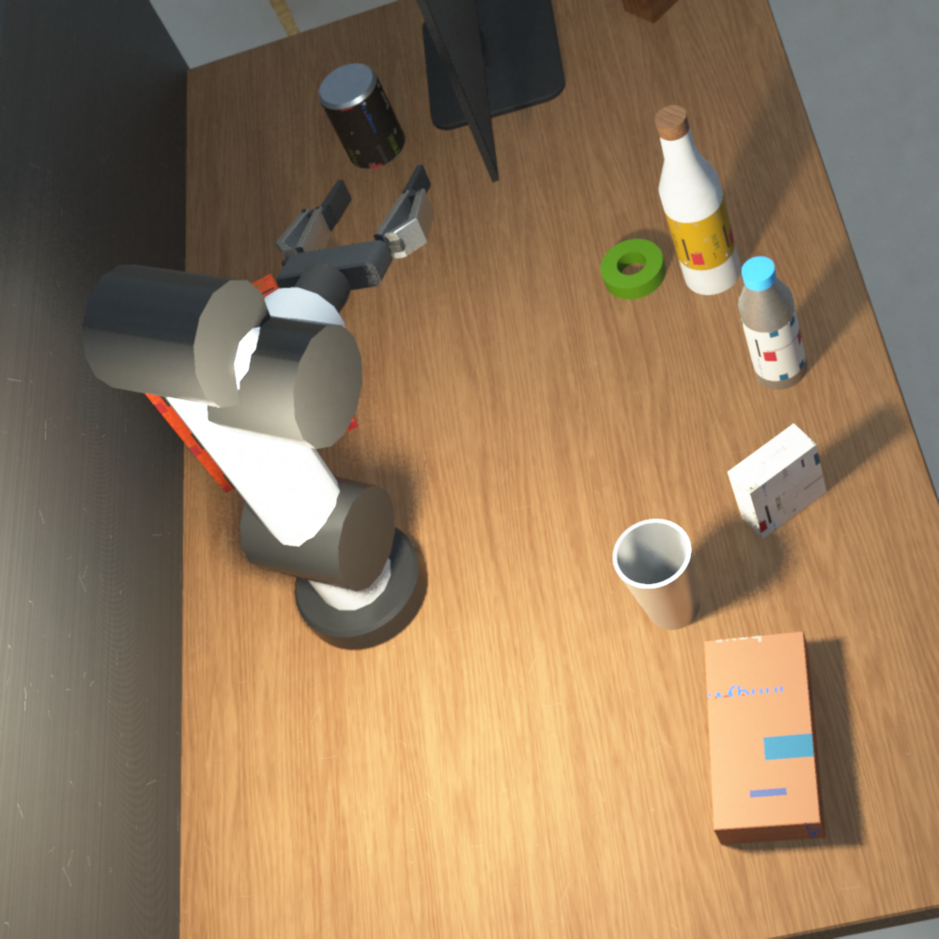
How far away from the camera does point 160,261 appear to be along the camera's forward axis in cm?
180.3

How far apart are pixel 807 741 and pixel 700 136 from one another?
29.93 inches

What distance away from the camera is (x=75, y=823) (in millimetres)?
1267

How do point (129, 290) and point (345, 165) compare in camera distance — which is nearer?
point (129, 290)

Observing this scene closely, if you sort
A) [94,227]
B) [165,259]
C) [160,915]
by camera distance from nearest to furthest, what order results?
[160,915] → [94,227] → [165,259]

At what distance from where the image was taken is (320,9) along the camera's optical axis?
11.480 ft

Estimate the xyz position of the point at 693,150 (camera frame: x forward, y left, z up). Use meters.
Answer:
(1.474, -0.215, 0.306)

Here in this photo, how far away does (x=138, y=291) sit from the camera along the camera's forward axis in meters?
1.174

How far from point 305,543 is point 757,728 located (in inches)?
16.91

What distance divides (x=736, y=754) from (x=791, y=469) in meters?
0.265

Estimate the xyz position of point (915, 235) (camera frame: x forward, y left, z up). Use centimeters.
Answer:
(264.9, -77.0, 40.4)

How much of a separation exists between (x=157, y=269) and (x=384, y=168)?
721 millimetres

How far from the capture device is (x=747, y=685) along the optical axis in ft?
4.347

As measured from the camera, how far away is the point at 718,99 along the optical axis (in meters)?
1.766

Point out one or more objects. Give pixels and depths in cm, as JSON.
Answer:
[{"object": "cup", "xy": [656, 563], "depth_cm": 141.2}, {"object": "bottle", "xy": [695, 208], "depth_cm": 150.8}]

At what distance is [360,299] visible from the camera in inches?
69.53

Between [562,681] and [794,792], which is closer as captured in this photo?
[794,792]

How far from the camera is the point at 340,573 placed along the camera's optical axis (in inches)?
54.48
